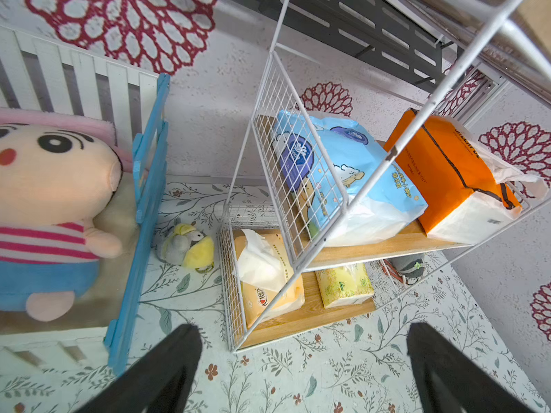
Question: What's the distance from the claw tips to the small yellow-grey toy in metres? Use a full sentence.
Answer: Measured at the fingertips, my distance to the small yellow-grey toy is 0.309 metres.

Question: Relative to the claw's center line in the wrist camera, how far up or down is the plush doll in metres? Use a full sentence.
Answer: From the hand camera's perspective, the plush doll is offset from the gripper centerline by 0.014 metres up.

Question: what's the in-plane offset to the orange-and-white pack at (453, 172) from the tool tip's line
(Unit: metres) Use a full sentence.
Answer: To point right at the orange-and-white pack at (453, 172), I need to shift 0.153 metres right and 0.006 metres up.

Question: Say the depth of the pale green pack at (342, 286). (Unit: metres) Use a full sentence.
Answer: In this image, the depth of the pale green pack at (342, 286) is roughly 0.415 metres.

Question: Is the cream-yellow pack at (267, 282) positioned less than 0.51 metres from the arm's fingertips? Answer yes or no.
Answer: yes

Question: how much to nudge the hand left or right for the pale green pack at (342, 286)
(Unit: metres) Use a full sentence.
Answer: The left-right offset of the pale green pack at (342, 286) with respect to the end effector is 0.057 metres right.

